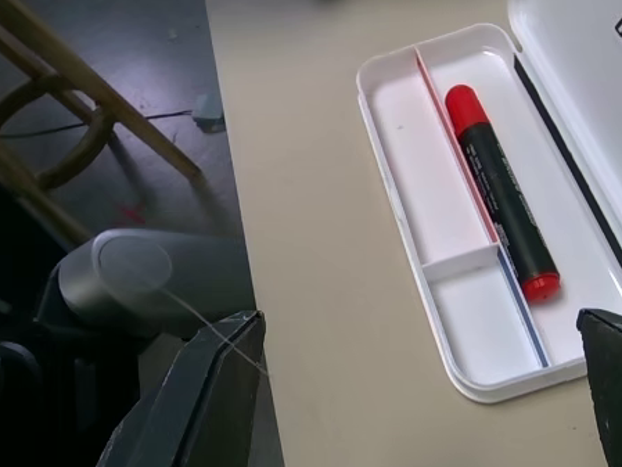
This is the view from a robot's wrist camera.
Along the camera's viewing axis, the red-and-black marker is 24.0cm out.
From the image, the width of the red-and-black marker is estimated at 1.7cm.
